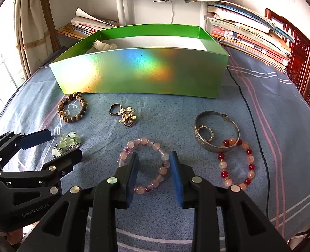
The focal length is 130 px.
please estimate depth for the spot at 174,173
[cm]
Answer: 9.3 centimeters.
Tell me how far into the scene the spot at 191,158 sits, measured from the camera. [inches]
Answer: 5.1 inches.
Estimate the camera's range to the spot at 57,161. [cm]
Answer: 9.4 centimeters.
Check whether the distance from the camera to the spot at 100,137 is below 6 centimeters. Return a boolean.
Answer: False
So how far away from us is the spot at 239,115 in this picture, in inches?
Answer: 6.2 inches.
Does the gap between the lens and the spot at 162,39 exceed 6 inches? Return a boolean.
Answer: True
